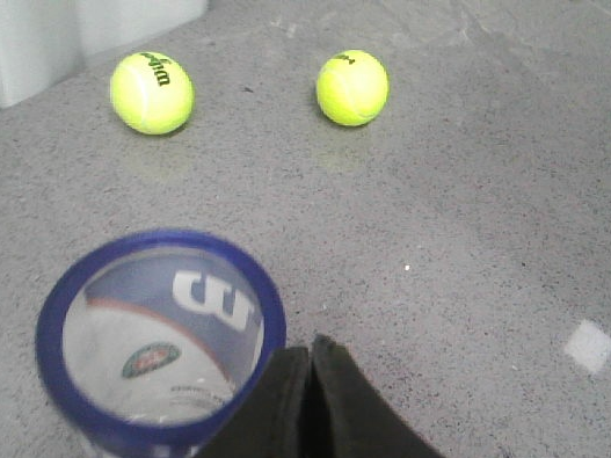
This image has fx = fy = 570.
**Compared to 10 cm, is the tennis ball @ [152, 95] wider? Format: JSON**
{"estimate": false}

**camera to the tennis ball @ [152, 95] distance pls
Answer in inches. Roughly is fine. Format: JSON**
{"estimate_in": 18}

